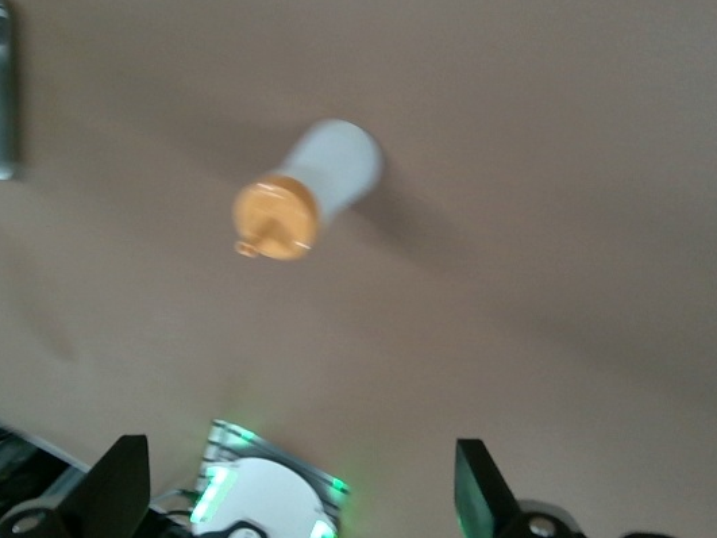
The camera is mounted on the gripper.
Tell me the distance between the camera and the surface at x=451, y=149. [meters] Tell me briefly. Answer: The depth of the surface at x=451, y=149 is 0.440 m.
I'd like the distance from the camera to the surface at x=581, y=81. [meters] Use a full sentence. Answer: The surface at x=581, y=81 lies at roughly 0.390 m from the camera.
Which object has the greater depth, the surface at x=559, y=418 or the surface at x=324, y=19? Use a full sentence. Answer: Out of the surface at x=559, y=418 and the surface at x=324, y=19, the one further from the camera is the surface at x=559, y=418.
